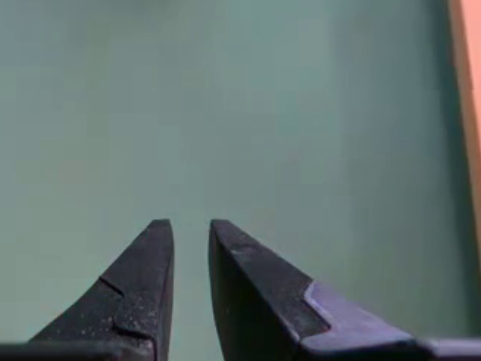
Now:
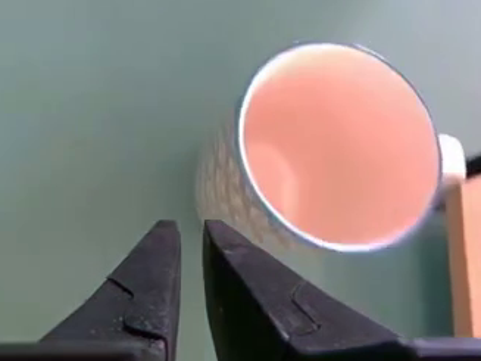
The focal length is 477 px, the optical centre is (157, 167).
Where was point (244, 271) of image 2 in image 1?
on the gripper
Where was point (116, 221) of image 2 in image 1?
[140, 32]
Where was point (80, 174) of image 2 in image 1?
[98, 1]
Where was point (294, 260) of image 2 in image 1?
[304, 24]
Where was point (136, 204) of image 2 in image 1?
[152, 13]
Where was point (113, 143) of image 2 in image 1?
out of view
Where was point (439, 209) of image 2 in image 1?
out of view
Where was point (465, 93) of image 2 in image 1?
out of view
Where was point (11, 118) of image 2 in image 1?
out of view
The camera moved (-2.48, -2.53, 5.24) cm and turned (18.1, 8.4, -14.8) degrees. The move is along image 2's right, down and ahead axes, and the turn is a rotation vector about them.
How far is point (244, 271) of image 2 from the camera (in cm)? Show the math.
Match in image 1: it moves with the camera, so can't triangulate
Depth ≈ 7.9 cm
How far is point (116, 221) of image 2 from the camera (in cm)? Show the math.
Match in image 1: (140, 32)
Lens distortion: small
Without the rotation = (140, 32) rotated by (-18.1, -8.4, 14.8) degrees = (87, 175)
Shift in y = 175 − 221 = -46 px
Pixels from centre = 175 − 167 = 8 px
Depth = (focal length × move down − pixels from centre × move ahead) ÷ shift = (477 × (-2.53) − 8 × 5.24) ÷ (-46) = (-1206.81 − 41.92) ÷ (-46) = -1248.73 ÷ (-46) = 27.1 cm
